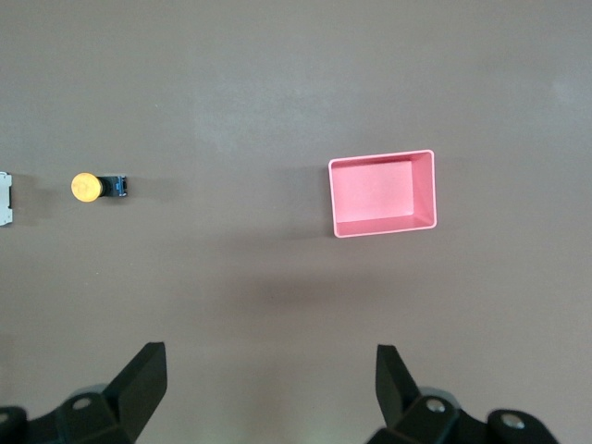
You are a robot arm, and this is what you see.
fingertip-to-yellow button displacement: 267 millimeters to the left, then 69 millimeters up, then 321 millimeters forward
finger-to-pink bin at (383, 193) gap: 433 millimeters
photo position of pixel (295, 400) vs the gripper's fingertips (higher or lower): lower
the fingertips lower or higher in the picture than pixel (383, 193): lower
